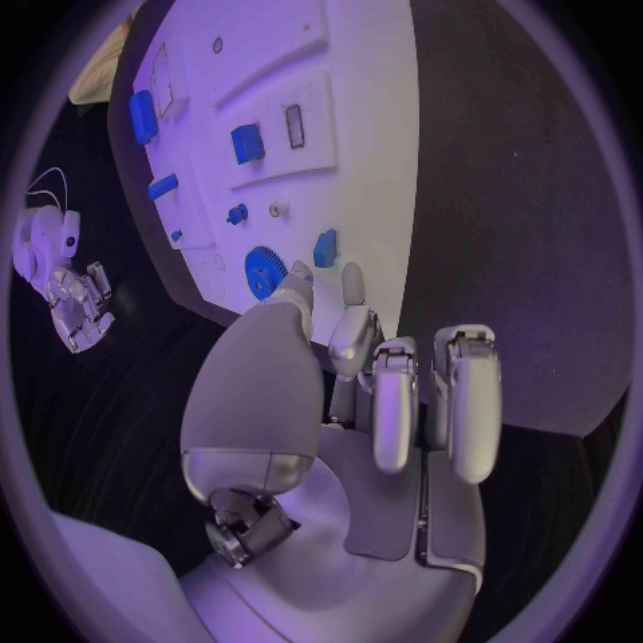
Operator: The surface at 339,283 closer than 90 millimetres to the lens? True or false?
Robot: false
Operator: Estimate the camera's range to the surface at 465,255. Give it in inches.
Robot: 4.1 inches
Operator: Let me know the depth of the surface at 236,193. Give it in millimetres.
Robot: 154 millimetres
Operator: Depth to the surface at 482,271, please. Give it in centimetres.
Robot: 10.2 centimetres
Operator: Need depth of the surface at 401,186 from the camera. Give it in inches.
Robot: 3.9 inches
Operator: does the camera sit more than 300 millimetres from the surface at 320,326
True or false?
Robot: false
